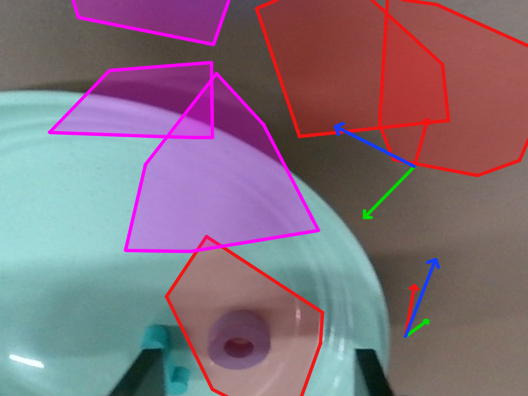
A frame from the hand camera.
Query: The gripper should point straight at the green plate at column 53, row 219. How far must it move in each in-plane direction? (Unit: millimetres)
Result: 67 mm left and 57 mm up.
